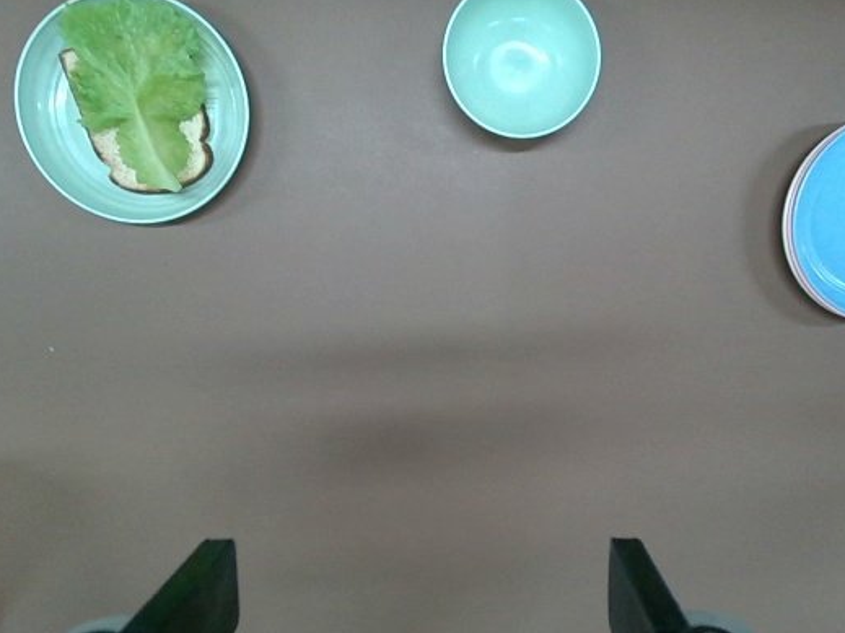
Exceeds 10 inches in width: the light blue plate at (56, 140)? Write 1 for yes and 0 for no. 0
